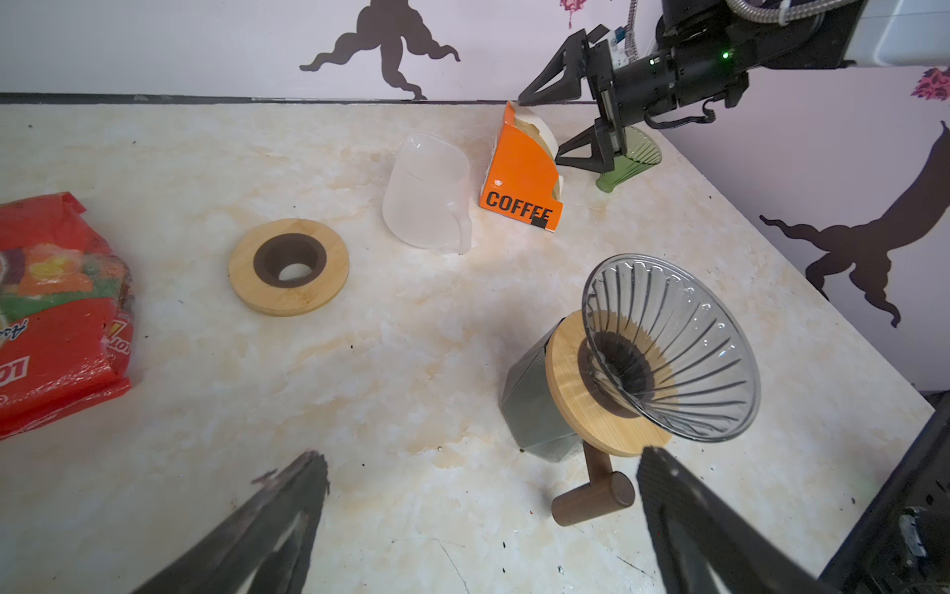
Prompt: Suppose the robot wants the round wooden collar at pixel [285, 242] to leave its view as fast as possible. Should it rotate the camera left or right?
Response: Right.

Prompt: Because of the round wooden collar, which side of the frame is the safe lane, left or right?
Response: Right.

